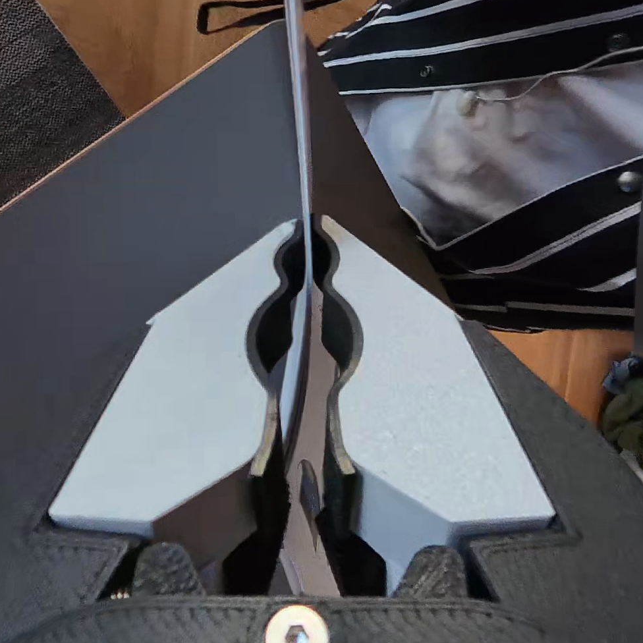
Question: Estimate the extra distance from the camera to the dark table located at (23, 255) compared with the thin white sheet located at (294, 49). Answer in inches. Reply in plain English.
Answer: Roughly 3.5 inches farther from the camera.

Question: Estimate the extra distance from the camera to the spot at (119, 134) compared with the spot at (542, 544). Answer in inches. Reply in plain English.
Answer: Roughly 9.8 inches farther from the camera.

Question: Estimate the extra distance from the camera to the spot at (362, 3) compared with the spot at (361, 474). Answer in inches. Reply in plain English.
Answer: Roughly 56.0 inches farther from the camera.

